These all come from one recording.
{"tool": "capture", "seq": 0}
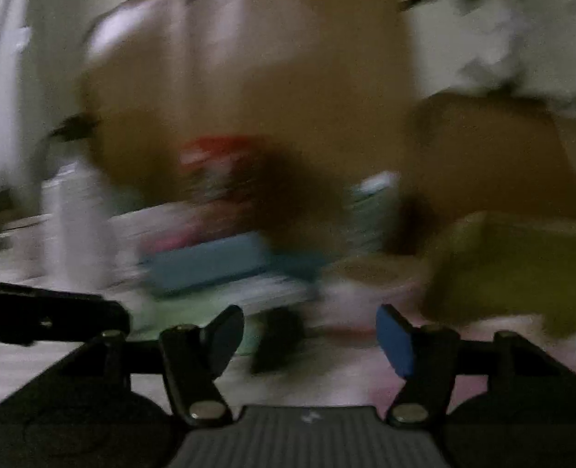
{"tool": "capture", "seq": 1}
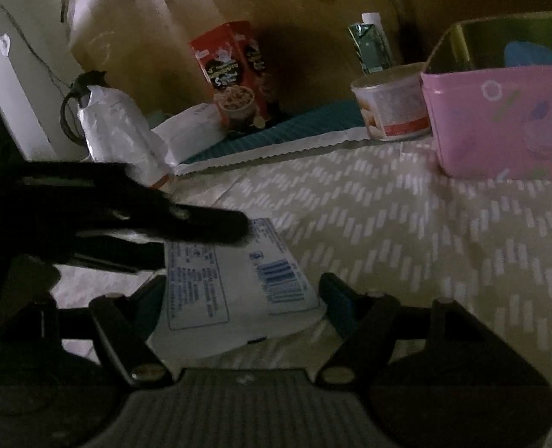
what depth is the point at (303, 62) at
I'd say 46.9 cm.
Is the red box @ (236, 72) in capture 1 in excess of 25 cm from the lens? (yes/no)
Yes
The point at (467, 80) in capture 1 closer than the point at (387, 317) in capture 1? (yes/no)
No
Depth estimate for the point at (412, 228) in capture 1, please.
It's roughly 16.8 cm from the lens.
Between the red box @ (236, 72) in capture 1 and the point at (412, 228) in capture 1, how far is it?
It's about 38.1 cm.
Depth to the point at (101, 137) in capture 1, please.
The camera is 31.9 cm from the point at (101, 137) in capture 1.
